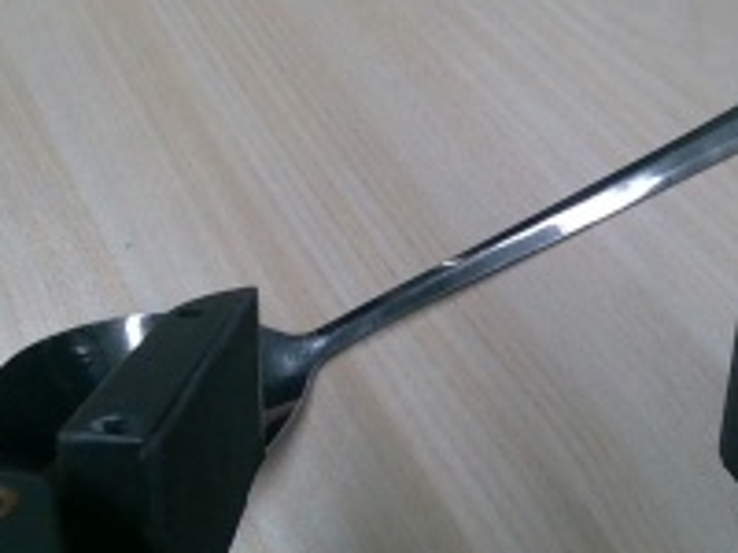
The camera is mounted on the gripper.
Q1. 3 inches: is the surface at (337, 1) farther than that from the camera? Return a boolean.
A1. true

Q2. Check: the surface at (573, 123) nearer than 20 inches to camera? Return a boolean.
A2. true

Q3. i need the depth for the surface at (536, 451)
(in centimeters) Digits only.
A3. 13.3

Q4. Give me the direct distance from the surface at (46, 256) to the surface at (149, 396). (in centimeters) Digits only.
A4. 9.7

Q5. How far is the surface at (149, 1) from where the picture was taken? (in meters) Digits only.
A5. 0.191

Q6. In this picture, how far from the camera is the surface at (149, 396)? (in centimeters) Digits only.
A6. 7.3

